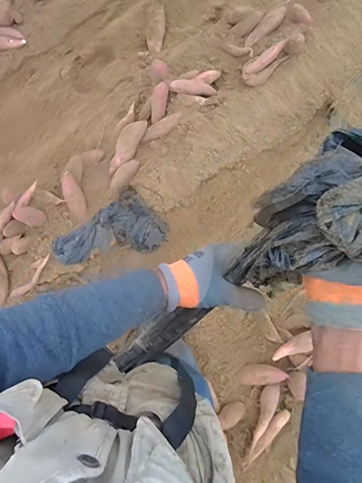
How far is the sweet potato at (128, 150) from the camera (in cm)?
156.7
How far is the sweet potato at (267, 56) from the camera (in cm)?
156.8
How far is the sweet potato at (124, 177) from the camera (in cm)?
156.3
